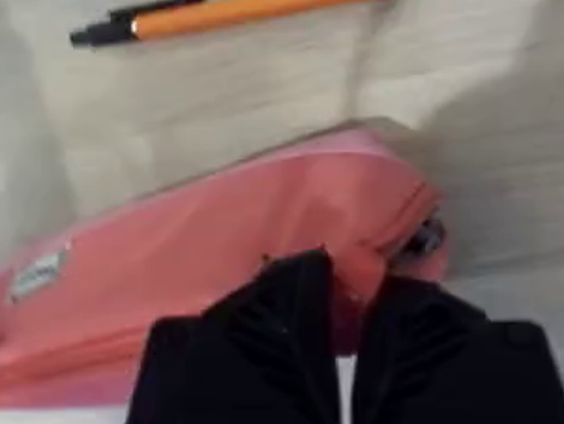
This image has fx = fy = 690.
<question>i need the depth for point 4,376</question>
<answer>0.261 m</answer>
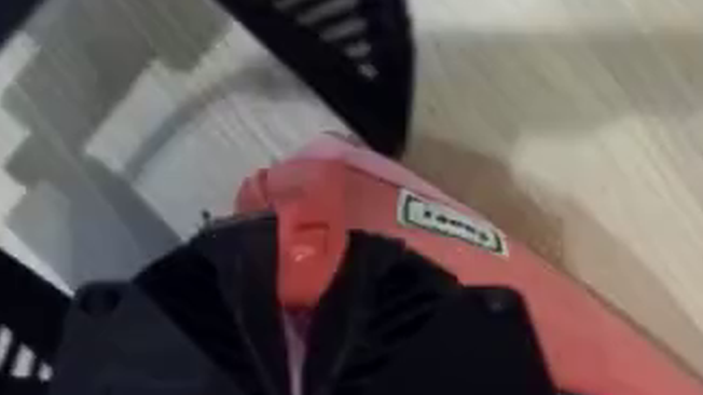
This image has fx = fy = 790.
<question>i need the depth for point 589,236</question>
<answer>0.302 m</answer>
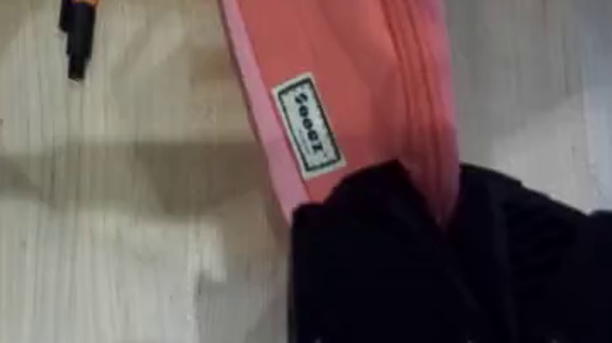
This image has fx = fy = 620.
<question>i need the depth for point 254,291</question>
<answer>0.263 m</answer>
